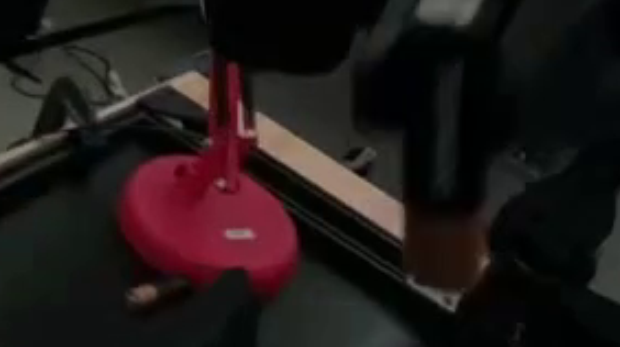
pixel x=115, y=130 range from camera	60.9 centimeters
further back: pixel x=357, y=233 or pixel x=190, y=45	Pixel x=190, y=45
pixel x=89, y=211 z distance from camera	53.4 centimeters
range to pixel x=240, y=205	57.7 centimeters
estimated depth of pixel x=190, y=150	64.7 centimeters
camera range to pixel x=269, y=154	70.9 centimeters
